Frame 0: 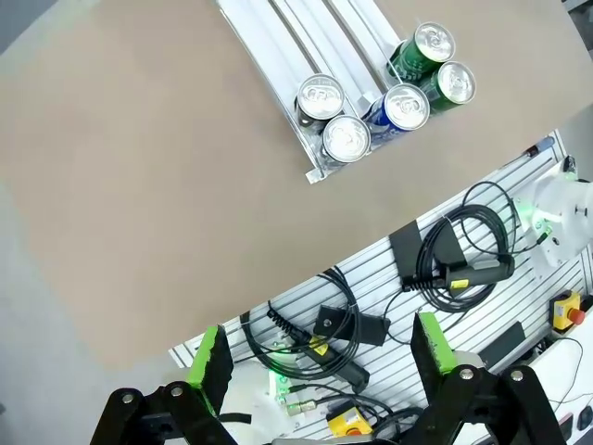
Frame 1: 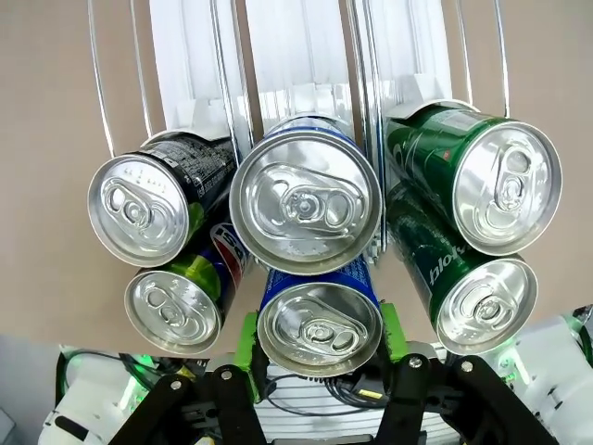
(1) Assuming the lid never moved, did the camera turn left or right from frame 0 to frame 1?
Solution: right
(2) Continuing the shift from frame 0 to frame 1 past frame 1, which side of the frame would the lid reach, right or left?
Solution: left
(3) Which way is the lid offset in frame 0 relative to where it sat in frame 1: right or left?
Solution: right
